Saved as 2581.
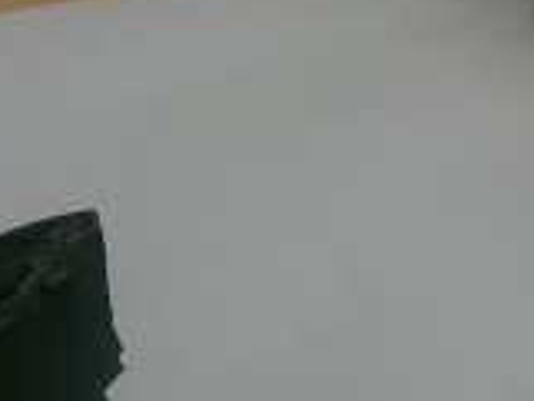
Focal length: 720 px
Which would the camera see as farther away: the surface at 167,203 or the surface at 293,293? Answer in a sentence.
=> The surface at 167,203, it's more distant.
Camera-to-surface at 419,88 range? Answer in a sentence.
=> That's 0.308 m.
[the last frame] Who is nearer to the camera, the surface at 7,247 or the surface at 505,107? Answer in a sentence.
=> The surface at 7,247 is nearer the lens.
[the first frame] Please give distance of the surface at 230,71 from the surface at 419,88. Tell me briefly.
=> Somewhere around 0.085 m.
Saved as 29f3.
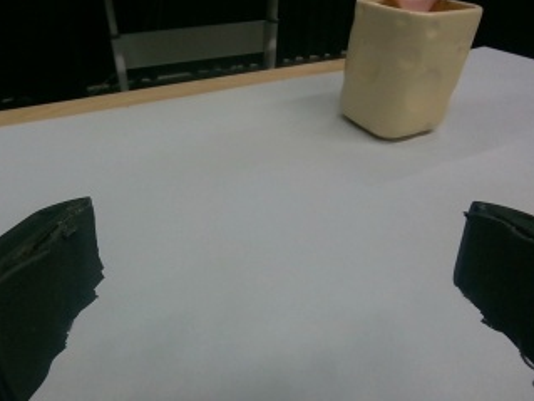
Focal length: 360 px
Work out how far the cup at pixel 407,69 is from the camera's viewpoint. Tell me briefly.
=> Around 0.308 m.
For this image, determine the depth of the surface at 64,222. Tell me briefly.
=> 0.071 m, roughly.
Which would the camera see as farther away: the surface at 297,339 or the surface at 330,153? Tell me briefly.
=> The surface at 330,153, I'd say.
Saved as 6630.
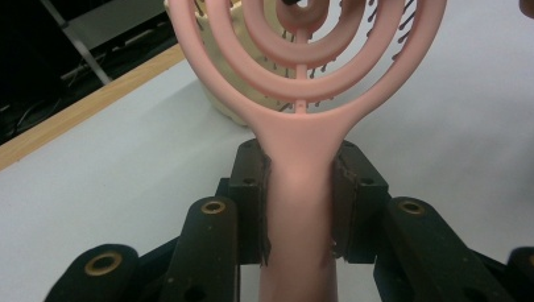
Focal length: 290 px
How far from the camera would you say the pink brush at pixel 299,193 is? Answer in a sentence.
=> The depth is 0.076 m.
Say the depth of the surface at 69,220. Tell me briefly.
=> About 0.250 m from the camera.
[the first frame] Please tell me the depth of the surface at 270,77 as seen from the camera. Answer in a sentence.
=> The camera is 0.324 m from the surface at 270,77.
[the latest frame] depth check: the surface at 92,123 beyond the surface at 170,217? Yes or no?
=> yes
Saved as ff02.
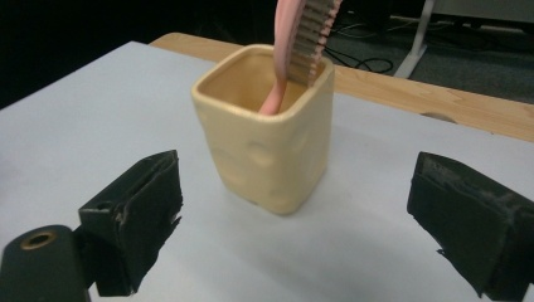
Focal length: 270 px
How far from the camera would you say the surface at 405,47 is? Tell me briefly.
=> Approximately 1.611 m.
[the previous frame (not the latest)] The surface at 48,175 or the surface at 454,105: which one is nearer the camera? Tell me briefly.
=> Looks like the surface at 454,105.
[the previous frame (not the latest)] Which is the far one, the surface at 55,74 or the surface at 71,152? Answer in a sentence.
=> The more distant is the surface at 55,74.
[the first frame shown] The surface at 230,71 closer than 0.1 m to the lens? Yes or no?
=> no
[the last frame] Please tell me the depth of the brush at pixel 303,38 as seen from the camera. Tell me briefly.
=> Approximately 0.153 m.
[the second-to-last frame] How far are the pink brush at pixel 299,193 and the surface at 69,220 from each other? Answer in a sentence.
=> The distance is about 0.257 m.
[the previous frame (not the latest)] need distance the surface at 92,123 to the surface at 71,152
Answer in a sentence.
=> The distance is about 0.045 m.
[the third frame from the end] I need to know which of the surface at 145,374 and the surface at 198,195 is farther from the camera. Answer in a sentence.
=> The surface at 198,195 is further.
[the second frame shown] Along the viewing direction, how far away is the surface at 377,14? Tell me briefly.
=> Depth: 0.307 m.
